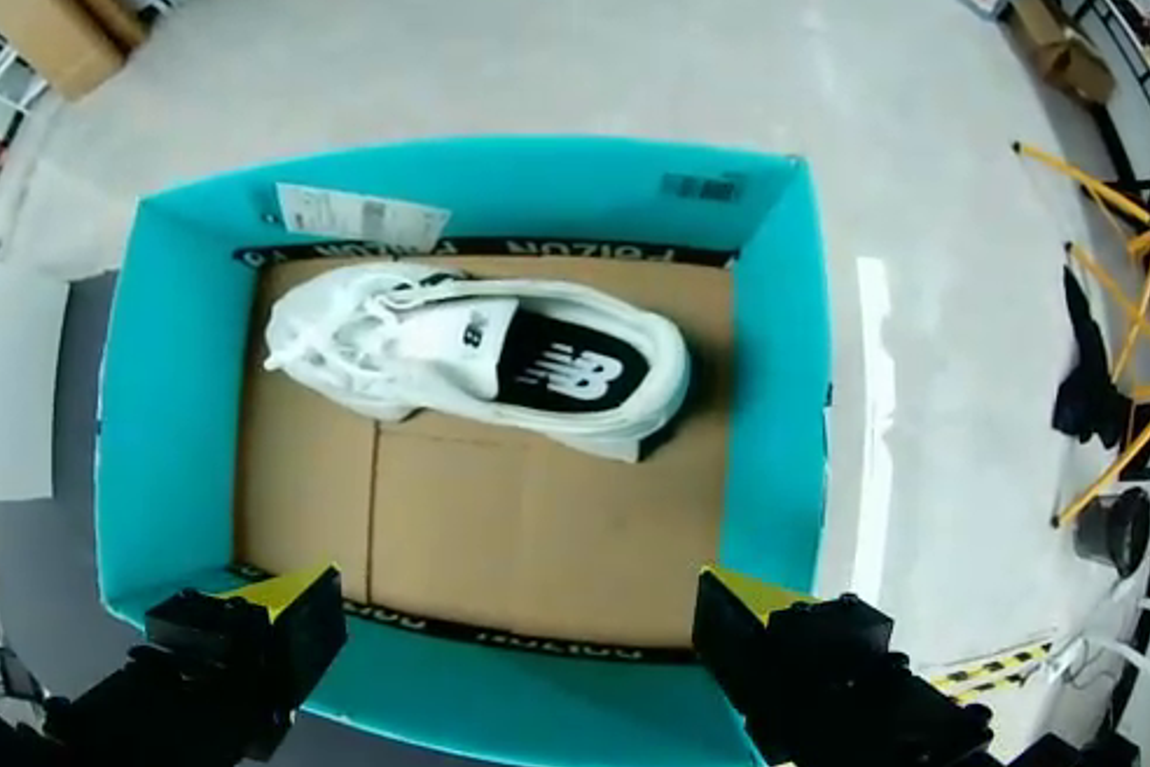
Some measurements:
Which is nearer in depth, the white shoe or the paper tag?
the white shoe

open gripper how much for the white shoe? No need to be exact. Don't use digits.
eight centimetres

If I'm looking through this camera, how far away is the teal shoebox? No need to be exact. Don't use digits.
twenty-eight centimetres

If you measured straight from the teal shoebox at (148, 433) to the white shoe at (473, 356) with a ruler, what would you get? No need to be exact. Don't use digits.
twenty-four centimetres

